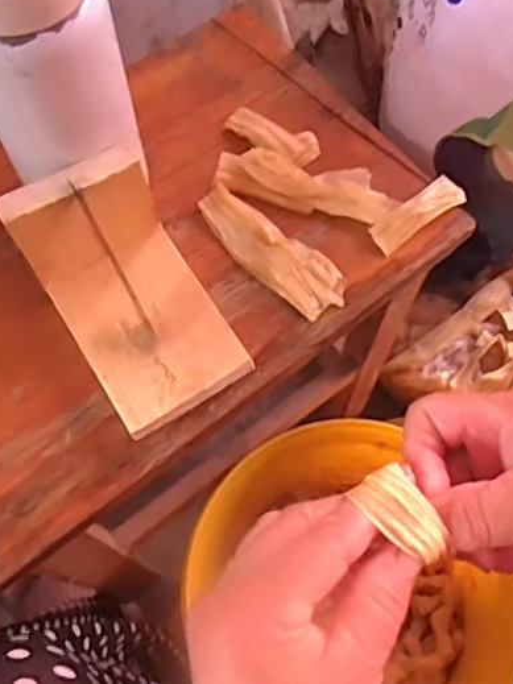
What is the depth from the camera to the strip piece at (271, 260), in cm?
44.1
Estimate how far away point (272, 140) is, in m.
0.466
